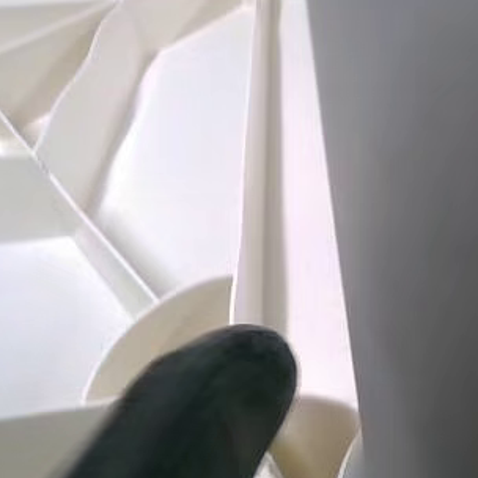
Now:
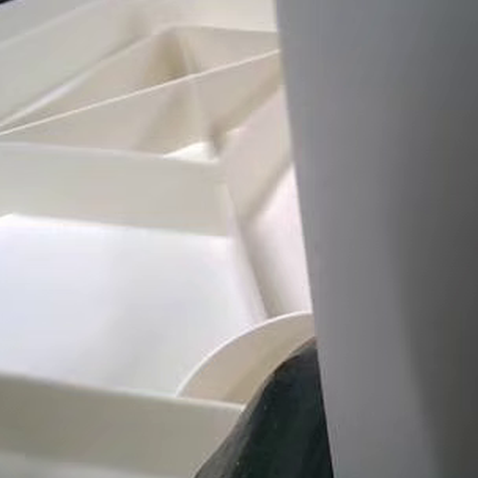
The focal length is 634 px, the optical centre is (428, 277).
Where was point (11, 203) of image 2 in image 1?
out of view
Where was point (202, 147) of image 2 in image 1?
[9, 139]
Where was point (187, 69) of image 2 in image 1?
out of view
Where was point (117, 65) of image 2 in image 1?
out of view
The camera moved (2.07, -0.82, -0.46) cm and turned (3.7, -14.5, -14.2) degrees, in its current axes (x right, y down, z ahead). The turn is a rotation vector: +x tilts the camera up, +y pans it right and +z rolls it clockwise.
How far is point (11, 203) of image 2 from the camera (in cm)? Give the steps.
Same point in image 1: out of view, so can't triangulate
Estimated depth ≈ 24.4 cm
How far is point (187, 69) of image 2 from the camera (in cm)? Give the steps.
Same point in image 1: out of view, so can't triangulate
Estimated depth ≈ 36.7 cm
